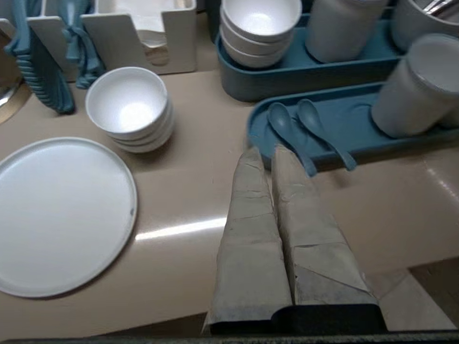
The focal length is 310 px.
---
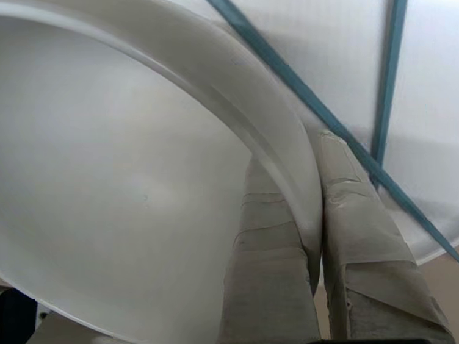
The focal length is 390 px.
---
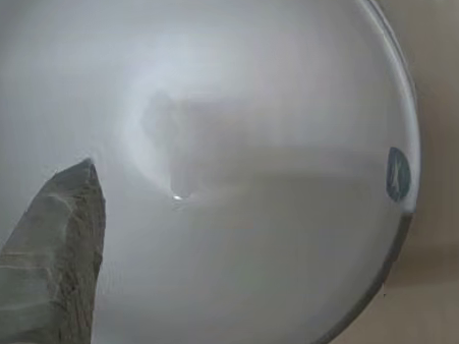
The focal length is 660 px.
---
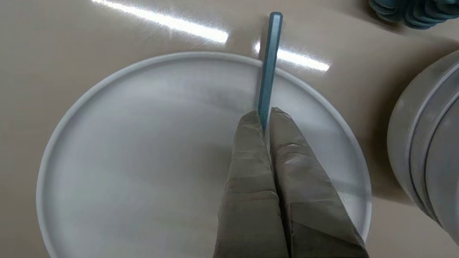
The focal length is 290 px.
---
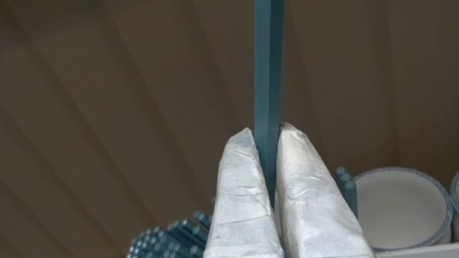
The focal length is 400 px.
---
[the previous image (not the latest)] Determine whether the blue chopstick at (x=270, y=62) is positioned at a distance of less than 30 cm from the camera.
Yes
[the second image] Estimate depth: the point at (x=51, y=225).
17.9 cm
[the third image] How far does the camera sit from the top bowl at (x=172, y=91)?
18.8 cm
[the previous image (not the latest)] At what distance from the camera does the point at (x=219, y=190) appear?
22.1 cm
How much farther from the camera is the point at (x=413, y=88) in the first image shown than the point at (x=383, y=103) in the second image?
20.2 cm
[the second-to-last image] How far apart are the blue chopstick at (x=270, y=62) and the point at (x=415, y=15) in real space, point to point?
8.3 cm
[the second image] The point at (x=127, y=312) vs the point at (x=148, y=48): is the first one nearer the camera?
No
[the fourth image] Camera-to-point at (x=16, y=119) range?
19.1 cm
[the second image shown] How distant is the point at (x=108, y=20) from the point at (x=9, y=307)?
32.7 cm
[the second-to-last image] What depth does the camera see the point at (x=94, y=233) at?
22.8 cm
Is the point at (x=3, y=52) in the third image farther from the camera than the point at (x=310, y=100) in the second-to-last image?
No
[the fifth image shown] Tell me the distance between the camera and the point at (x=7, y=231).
54.0 cm
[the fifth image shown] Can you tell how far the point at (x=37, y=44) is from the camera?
36.9 cm
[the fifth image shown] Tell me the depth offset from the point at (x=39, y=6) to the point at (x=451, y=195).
5.9 cm
